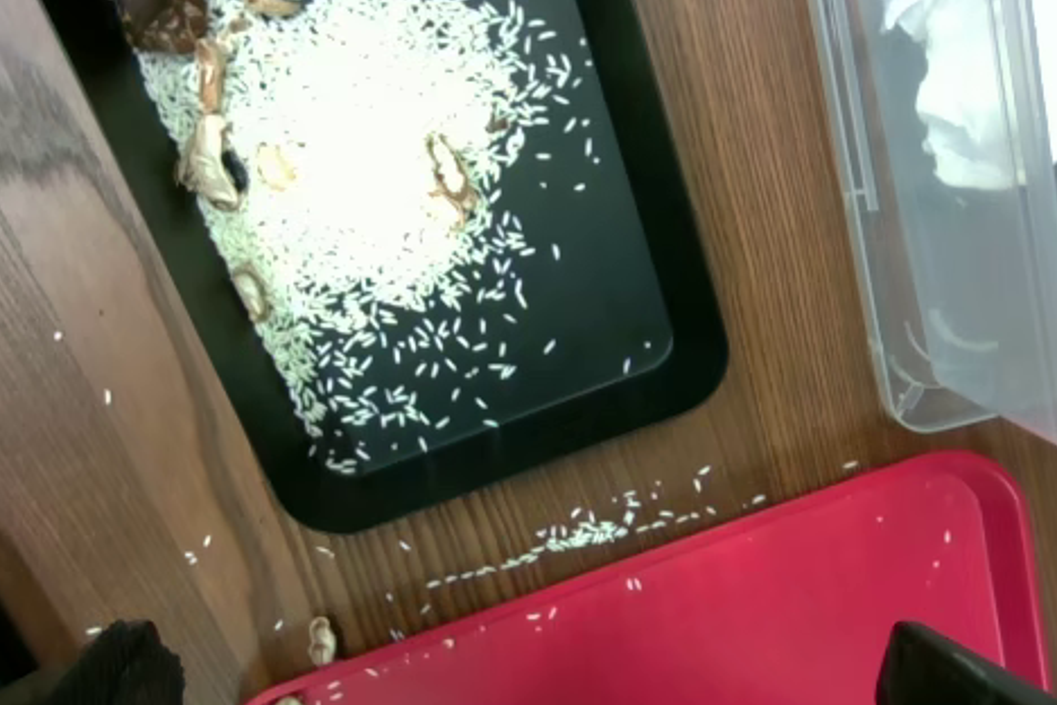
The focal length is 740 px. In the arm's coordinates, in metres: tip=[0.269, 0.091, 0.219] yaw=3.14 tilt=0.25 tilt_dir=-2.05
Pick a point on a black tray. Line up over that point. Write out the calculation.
Black tray: at (622, 299)
Where the gripper would land: (466, 355)
Gap right in the picture ~ 0.068 m
Gap up in the picture ~ 0.024 m
Picture right, in the arm's axes = (cos(yaw), sin(yaw)) = (cos(3.14), sin(3.14)) = (-1.000, 0.002)
Picture up, in the arm's axes = (-sin(yaw), cos(yaw)) = (-0.002, -1.000)
Move = gap right * picture right + gap up * picture up = 0.068 * (-1.000, 0.002) + 0.024 * (-0.002, -1.000) = (-0.068, -0.024) m
Goal = tip + move = (0.269, 0.091) + (-0.068, -0.024) = (0.201, 0.067) m
Distance to move = sqrt((-0.068)**2 + (-0.024)**2) = 0.072 m
Lined up already (within 0.02 m)? 0.072 >= 0.02, so no
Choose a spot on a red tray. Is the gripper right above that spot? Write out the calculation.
Red tray: at (660, 683)
Where the gripper would land: (466, 355)
Gap right in the picture ~ 0.097 m
Gap up in the picture ~ -0.171 m
Picture right, in the arm's axes = (cos(yaw), sin(yaw)) = (cos(3.14), sin(3.14)) = (-1.000, 0.002)
Picture up, in the arm's axes = (-sin(yaw), cos(yaw)) = (-0.002, -1.000)
Move = gap right * picture right + gap up * picture up = 0.097 * (-1.000, 0.002) + (-0.171) * (-0.002, -1.000) = (-0.097, 0.171) m
Goal = tip + move = (0.269, 0.091) + (-0.097, 0.171) = (0.172, 0.262) m
Distance to move = sqrt((-0.097)**2 + 0.171**2) = 0.197 m
Lined up (within 0.02 m)? 0.197 >= 0.02, so no
